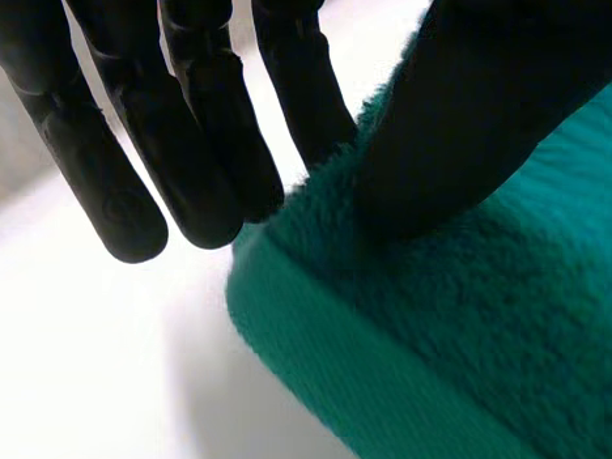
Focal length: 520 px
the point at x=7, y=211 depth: 0.56 metres
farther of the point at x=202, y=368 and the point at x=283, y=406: the point at x=202, y=368
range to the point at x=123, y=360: 0.24 metres
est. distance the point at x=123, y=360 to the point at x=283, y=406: 0.10 metres
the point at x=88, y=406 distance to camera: 0.22 metres
